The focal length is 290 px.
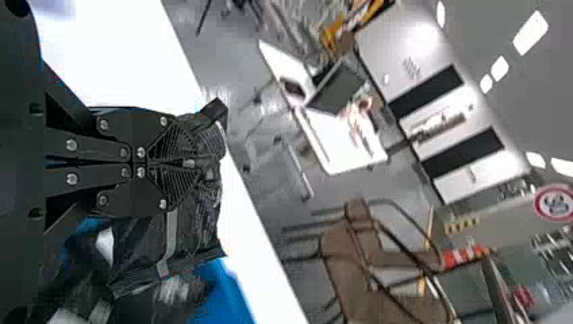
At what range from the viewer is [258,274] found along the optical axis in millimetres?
457

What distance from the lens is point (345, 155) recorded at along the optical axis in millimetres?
1272

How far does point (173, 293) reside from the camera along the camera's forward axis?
0.892 ft

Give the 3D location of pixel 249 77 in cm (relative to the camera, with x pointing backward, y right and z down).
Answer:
(-263.5, -37.1, -75.0)

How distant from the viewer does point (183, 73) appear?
54.9 centimetres

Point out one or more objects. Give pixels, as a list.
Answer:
- black pouch (195, 226)

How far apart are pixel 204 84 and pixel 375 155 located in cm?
124.4

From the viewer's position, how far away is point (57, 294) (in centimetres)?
22.0

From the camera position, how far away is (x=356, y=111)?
1.86 m

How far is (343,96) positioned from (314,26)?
14.865 feet

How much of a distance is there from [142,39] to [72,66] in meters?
0.16

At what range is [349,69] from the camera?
3.720 ft

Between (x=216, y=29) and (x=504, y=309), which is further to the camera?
(x=216, y=29)

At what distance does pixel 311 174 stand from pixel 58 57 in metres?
2.34

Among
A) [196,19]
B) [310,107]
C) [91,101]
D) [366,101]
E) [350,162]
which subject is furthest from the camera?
[196,19]

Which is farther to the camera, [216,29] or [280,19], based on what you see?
[280,19]

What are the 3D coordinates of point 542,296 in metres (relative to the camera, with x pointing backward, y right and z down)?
(-1.517, 1.311, 0.707)

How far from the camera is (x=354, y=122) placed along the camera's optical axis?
1712 mm
